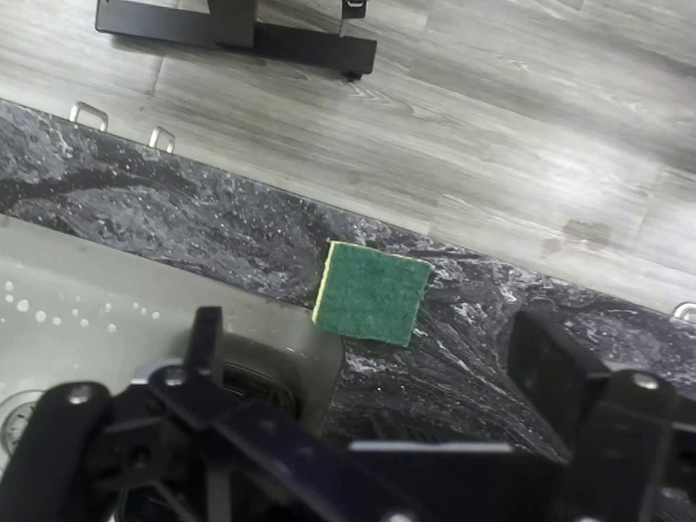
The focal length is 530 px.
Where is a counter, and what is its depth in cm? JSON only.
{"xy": [201, 217], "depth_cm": 41.9}
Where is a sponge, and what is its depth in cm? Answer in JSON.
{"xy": [370, 293], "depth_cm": 41.8}
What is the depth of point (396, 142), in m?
1.347
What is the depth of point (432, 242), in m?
0.431
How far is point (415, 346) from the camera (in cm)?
44.3
